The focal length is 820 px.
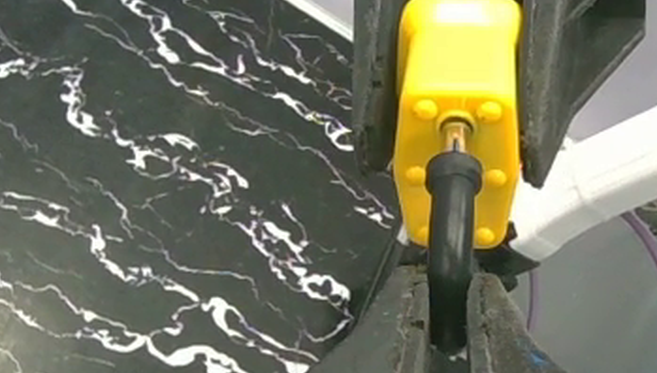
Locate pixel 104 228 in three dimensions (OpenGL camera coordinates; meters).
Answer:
(-0.162, -0.031, -0.635)

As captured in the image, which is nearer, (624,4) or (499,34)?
(499,34)

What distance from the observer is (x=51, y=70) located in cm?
68.8

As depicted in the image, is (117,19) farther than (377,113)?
Yes

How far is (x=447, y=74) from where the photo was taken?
162 millimetres

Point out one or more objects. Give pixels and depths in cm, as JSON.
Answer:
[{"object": "black shackle", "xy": [448, 213], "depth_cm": 14.2}]

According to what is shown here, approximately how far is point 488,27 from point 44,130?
1.788ft

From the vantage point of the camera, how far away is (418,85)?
0.530 ft

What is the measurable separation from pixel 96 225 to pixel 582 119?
20.63 inches

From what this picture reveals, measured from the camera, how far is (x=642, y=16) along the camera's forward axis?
8.52 inches

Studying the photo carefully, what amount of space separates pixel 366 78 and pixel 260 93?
582 mm

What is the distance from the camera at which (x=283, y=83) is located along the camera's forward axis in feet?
2.55

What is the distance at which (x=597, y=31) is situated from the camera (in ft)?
0.69

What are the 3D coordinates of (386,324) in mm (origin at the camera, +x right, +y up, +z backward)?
(8, -19, -111)

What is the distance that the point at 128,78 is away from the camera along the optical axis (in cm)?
71.5

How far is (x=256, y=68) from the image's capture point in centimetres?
77.4

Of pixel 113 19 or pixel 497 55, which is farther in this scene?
pixel 113 19

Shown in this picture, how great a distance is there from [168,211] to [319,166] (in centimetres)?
14.7
